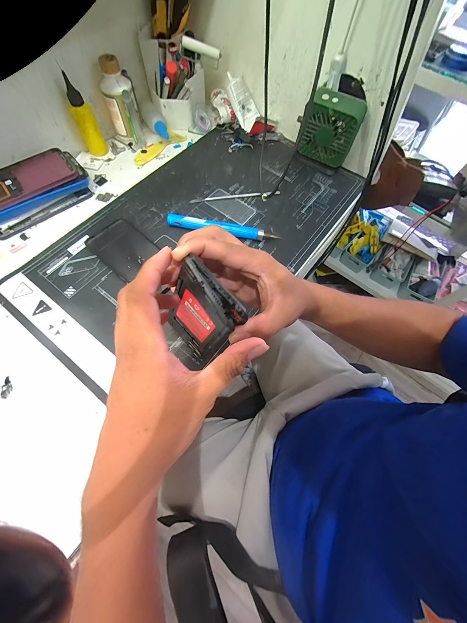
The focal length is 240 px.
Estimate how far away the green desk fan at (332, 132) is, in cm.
44.6
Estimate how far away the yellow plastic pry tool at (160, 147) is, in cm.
49.8
